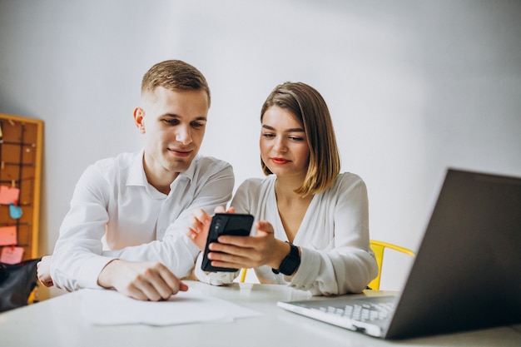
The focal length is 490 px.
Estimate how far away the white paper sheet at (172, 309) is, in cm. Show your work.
Opposite edges: (81, 311), (260, 312)
True size: about 29.4 cm
Apparent size = sqrt((260 - 81)^2 + (312 - 311)^2) = 179 px
Depth = focal length * true size / apparent size = 490 * 29.4 / 179 = 80.5 cm
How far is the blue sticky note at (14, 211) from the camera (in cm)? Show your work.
Opposite edges: (15, 204), (15, 219)
True size: about 9.6 cm
Apparent size = 219 - 204 = 15 px
Depth = focal length * true size / apparent size = 490 * 9.6 / 15 = 313.6 cm
